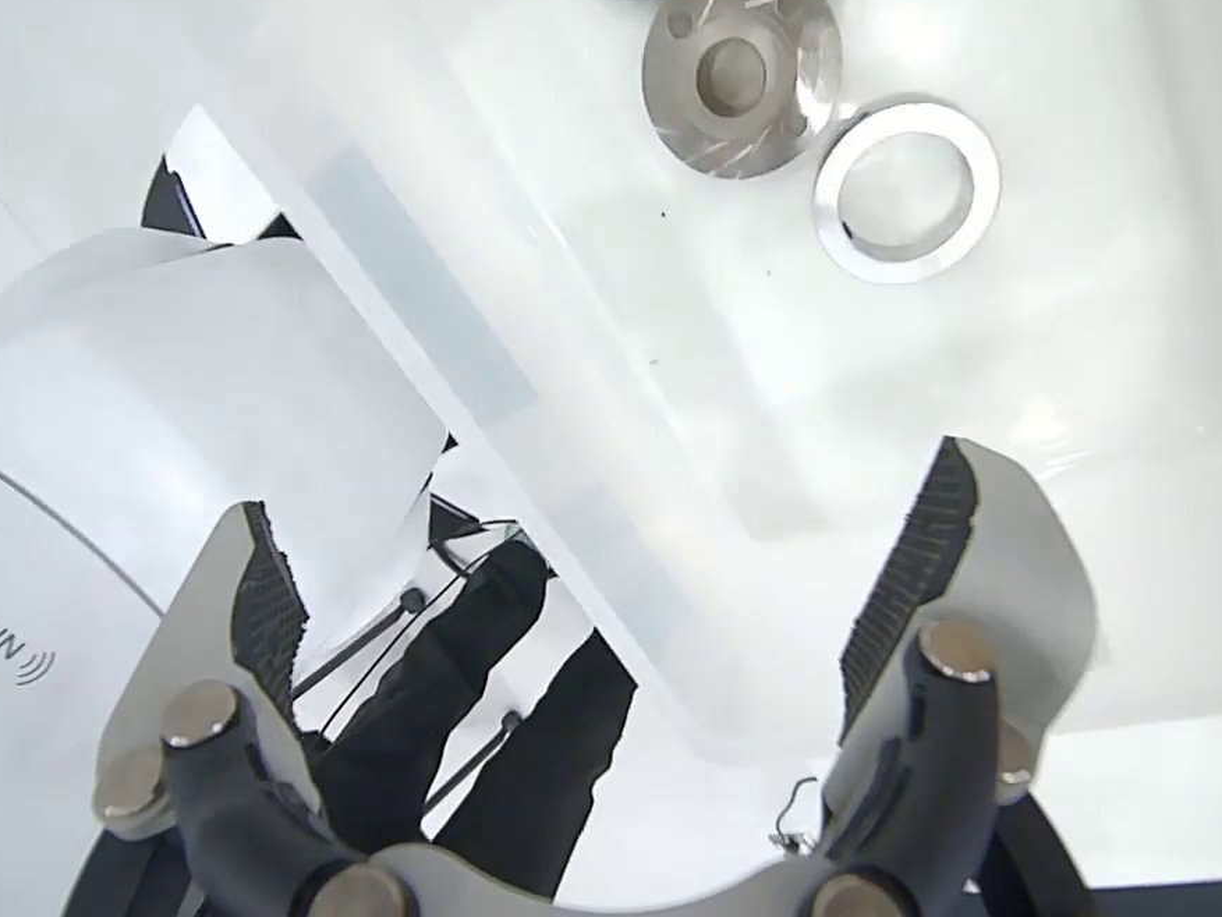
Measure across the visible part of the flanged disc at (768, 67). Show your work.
Actual span: about 5.5 cm
Edge pixels: (643, 67), (840, 67)
Span in the image = 840 - 643 = 197 px
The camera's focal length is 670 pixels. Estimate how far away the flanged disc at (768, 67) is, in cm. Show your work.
Distance from the camera = focal length * actual span / span in the image = 670 * 5.5 / 197 = 18.7 cm
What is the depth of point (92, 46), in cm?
99.6
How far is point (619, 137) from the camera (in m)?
0.212
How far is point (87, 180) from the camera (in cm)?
116.0
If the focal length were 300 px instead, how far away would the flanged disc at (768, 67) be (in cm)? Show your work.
Distance from the camera = focal length * actual span / span in the image = 300 * 5.5 / 197 = 8.4 cm
